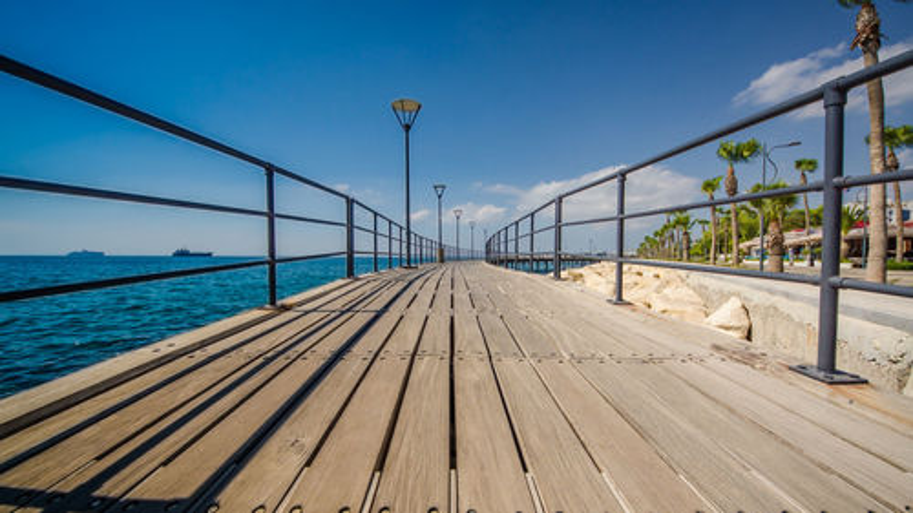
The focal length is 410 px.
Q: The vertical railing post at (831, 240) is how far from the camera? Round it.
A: I'd estimate 145 centimetres.
